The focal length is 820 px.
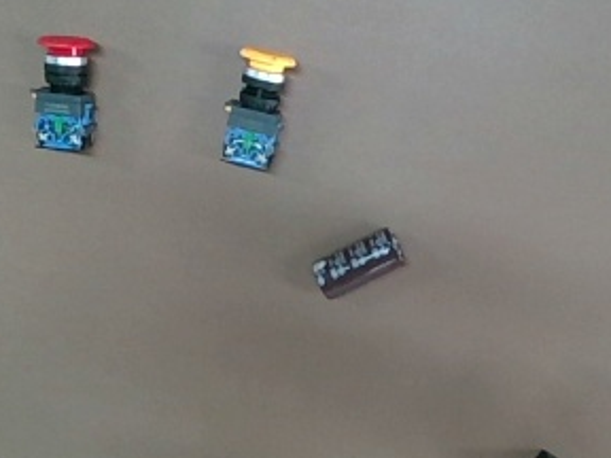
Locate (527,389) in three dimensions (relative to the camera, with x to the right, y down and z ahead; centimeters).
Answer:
(16.5, 11.9, 60.8)

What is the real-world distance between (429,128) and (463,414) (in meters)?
0.217

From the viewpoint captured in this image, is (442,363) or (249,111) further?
(442,363)

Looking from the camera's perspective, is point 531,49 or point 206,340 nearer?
point 531,49

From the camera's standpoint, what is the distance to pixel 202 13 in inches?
22.56

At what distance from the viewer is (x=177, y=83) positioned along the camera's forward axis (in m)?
0.585

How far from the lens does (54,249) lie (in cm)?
62.0

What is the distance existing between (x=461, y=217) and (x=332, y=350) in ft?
0.454

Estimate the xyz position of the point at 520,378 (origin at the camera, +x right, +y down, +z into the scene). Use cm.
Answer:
(16.0, 11.1, 60.7)

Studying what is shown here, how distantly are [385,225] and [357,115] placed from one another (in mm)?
82

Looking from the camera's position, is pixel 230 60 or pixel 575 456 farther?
pixel 575 456

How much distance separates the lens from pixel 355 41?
567mm

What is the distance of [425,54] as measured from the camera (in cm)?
56.5

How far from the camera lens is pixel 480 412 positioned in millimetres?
615

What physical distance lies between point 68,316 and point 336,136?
24.5 centimetres

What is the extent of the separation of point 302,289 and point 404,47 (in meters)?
0.189

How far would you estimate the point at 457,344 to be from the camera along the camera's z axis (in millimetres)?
606

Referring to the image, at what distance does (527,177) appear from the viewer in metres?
0.576

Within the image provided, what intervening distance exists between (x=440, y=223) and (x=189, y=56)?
214mm

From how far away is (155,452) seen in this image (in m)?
0.647

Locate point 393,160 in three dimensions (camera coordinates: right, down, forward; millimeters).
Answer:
(63, -49, 582)
